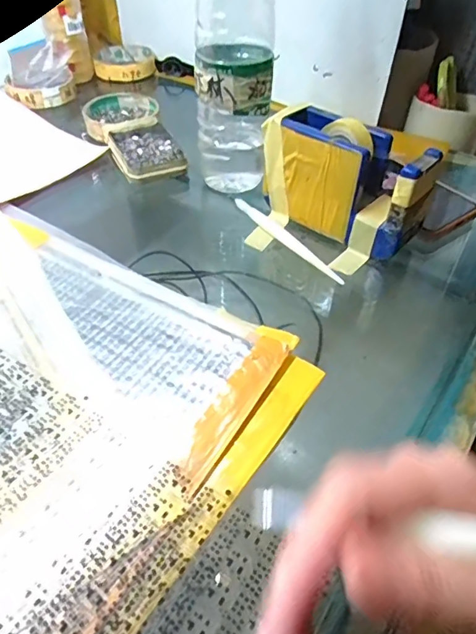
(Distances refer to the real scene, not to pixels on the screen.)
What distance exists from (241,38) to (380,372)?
1.177ft

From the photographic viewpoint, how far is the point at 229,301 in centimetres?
60.4

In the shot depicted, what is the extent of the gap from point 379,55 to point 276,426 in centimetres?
42.7

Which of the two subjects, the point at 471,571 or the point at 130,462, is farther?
the point at 130,462

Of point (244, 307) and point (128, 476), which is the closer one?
point (128, 476)

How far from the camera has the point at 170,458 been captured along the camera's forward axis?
0.823 feet

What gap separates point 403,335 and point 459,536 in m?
0.424

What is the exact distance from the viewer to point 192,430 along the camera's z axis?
0.263 meters

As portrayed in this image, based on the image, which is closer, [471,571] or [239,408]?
[471,571]

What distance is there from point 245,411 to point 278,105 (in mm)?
466

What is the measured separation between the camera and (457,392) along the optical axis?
0.302 metres

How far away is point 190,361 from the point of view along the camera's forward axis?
0.983 ft

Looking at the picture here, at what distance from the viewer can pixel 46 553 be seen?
0.217 m

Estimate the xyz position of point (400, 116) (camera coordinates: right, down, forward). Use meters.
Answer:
(0.192, -0.237, 0.559)

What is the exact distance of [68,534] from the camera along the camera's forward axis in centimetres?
22.3

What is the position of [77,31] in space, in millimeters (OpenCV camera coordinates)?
(-205, -365, 606)

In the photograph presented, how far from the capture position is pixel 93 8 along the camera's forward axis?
695 millimetres

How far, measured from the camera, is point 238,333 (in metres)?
0.314

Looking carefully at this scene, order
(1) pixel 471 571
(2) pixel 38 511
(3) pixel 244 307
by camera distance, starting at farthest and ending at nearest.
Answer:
(3) pixel 244 307, (2) pixel 38 511, (1) pixel 471 571

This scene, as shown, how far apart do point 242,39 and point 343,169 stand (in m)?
0.152

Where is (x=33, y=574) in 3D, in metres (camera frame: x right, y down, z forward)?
(-0.091, 0.115, 0.211)

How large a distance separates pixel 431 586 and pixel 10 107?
2.060 ft

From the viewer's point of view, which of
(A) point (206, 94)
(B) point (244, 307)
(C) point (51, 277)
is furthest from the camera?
(B) point (244, 307)
